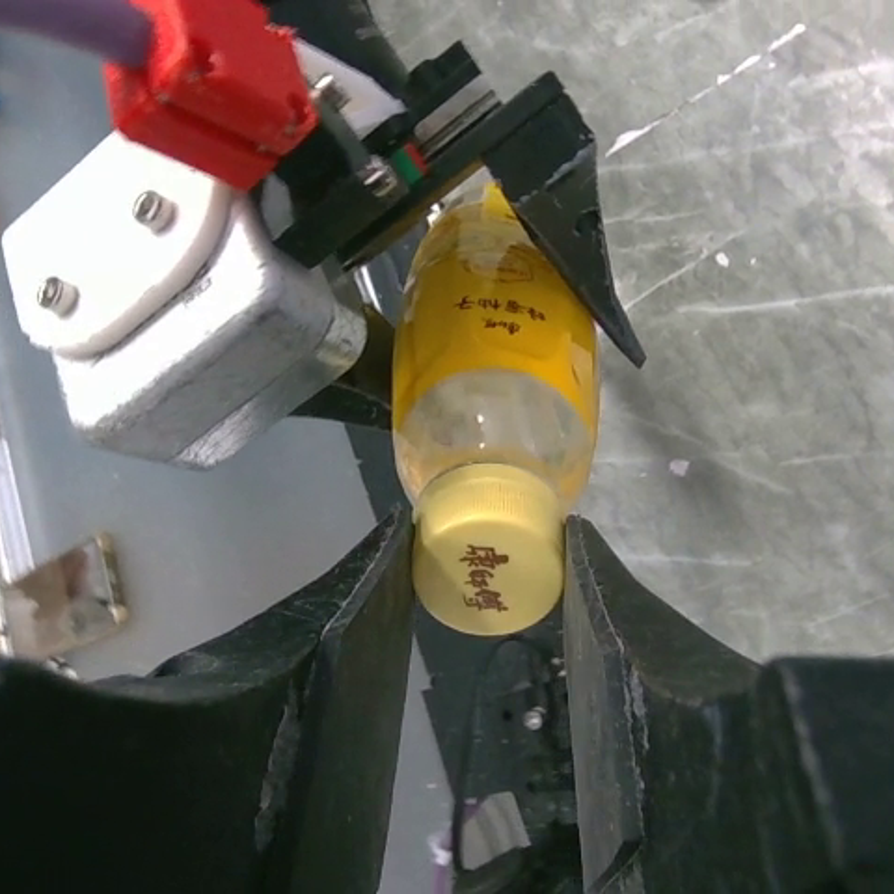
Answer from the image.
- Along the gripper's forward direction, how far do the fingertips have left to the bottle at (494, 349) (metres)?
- Close to 0.044 meters.
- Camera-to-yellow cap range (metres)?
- Roughly 0.133 meters from the viewpoint.
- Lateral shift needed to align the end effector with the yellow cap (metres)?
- My estimate is 0.001 meters right.
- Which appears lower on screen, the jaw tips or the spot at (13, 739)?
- The spot at (13, 739) is lower in the camera image.
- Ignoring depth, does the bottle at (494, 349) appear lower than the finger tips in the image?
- No.
